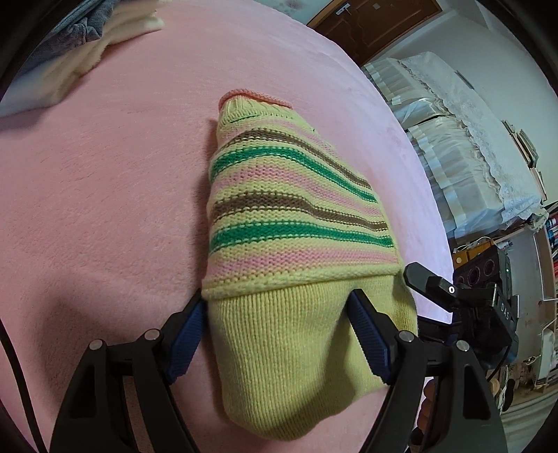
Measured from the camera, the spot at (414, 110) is 987 mm away.
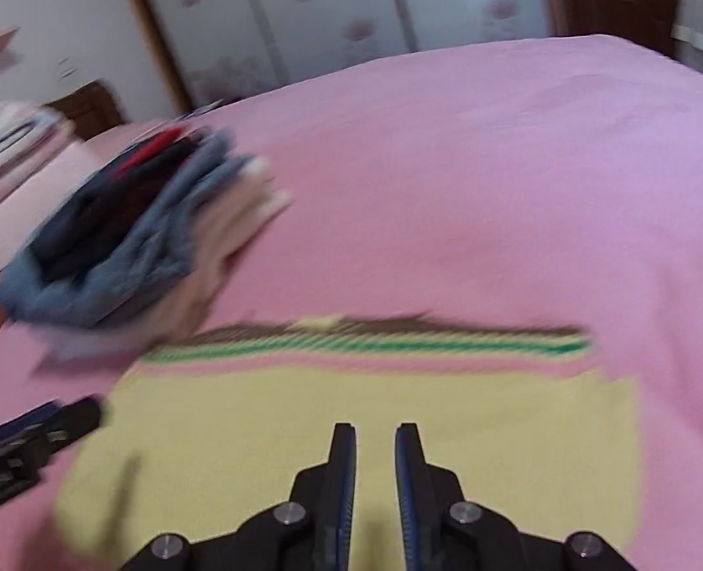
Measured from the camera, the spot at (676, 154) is 315 mm away.
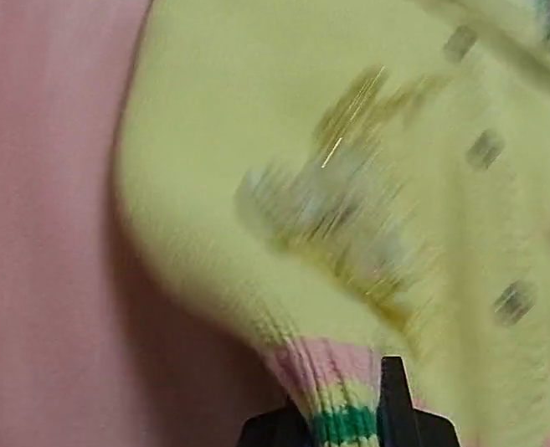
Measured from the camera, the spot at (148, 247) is 133 mm away.
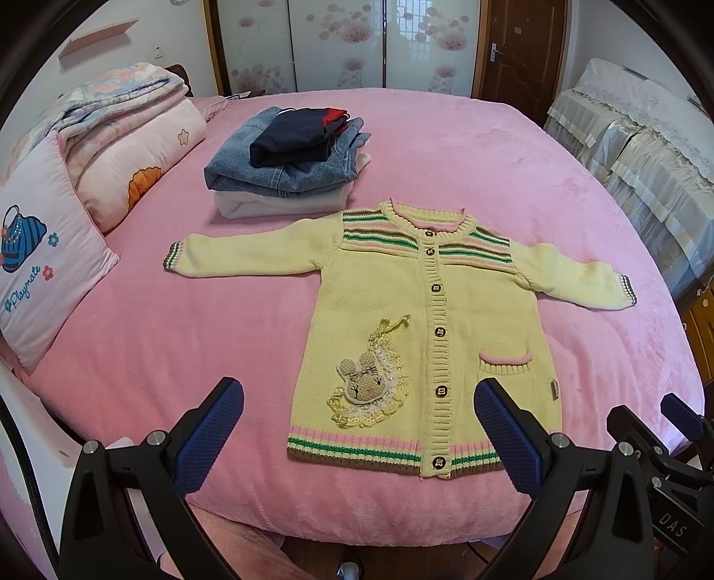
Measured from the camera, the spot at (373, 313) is 331 mm away.
